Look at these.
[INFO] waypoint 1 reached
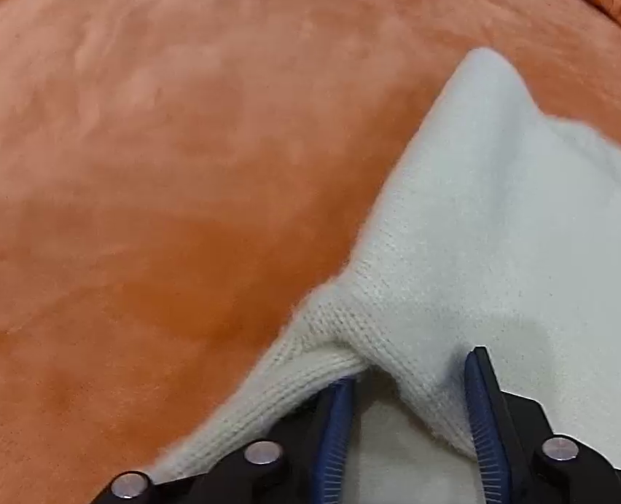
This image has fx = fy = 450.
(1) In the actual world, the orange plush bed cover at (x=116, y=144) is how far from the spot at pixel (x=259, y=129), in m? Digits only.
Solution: 0.059
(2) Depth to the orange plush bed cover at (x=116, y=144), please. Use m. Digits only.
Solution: 0.161
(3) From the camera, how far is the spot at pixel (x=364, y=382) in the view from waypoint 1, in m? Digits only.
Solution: 0.116
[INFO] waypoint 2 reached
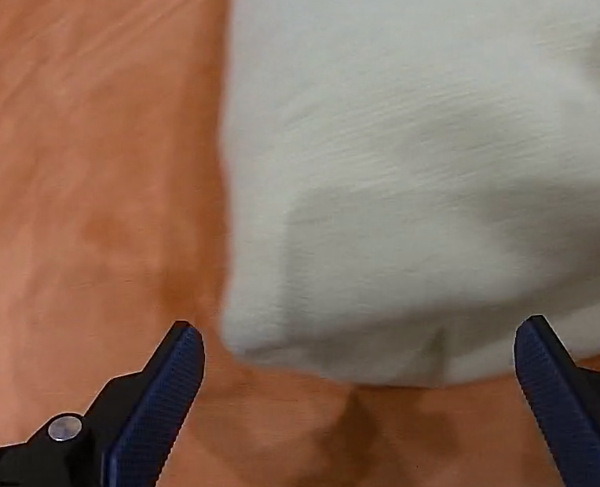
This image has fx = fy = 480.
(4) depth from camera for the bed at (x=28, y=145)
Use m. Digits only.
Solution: 0.228
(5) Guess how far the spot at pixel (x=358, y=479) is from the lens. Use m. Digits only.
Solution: 0.147
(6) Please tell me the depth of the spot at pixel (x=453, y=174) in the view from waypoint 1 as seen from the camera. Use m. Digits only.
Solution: 0.147
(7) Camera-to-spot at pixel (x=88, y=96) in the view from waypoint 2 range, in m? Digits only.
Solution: 0.237
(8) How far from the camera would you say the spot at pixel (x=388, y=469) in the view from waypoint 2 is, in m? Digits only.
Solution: 0.148
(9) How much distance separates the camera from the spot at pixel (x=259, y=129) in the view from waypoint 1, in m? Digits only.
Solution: 0.180
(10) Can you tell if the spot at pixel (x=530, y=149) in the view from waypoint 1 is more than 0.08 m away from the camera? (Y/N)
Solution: Y
